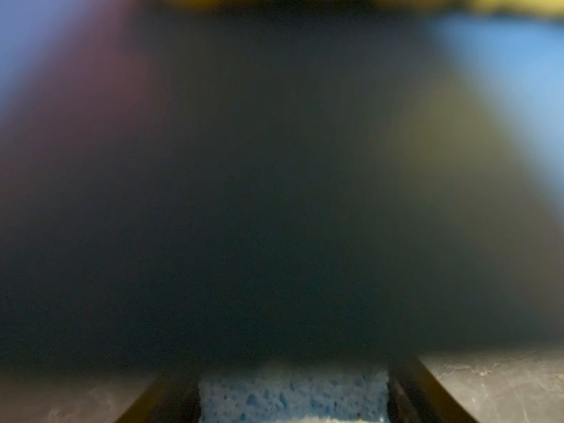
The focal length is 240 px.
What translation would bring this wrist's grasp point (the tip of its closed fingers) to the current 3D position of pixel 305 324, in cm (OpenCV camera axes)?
(0.9, 1.2, 4.5)

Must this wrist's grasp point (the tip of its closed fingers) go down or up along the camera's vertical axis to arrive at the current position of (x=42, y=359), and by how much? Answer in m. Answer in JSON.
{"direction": "down", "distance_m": 0.022}

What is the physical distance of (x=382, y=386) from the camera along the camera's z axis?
8.3 cm

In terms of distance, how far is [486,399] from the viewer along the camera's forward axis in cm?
13.0

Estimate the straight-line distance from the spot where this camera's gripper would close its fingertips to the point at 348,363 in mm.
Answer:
60

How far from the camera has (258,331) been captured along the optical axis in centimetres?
13.8

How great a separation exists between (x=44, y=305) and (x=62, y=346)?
0.97 inches

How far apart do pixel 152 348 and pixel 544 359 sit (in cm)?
23.2

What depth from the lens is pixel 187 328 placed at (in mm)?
137

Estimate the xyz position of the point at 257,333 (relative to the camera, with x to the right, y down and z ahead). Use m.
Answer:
(-0.014, 0.066, 0.138)

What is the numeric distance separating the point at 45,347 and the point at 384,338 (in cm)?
18.5

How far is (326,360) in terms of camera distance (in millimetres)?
134

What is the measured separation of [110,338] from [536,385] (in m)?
0.25

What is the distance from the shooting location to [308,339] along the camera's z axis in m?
0.14

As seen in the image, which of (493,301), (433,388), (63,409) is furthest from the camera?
(493,301)

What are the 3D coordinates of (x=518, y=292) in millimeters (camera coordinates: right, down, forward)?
(159, 51, 152)

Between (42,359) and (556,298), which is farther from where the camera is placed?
(556,298)

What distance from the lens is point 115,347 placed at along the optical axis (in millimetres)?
133

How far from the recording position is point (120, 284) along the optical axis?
14.4 cm

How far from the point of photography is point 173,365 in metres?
0.13

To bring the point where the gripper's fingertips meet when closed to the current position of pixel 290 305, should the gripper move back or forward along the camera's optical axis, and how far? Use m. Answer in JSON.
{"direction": "forward", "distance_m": 0.048}

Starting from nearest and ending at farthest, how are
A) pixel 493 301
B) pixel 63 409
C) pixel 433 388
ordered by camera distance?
pixel 433 388 → pixel 63 409 → pixel 493 301

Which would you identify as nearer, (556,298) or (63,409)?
(63,409)

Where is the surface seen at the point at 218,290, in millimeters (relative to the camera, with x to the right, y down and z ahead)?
(-38, 44, 145)

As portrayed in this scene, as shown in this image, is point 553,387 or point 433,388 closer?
point 433,388

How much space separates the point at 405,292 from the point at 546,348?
92 millimetres

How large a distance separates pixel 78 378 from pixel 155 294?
4.9 centimetres
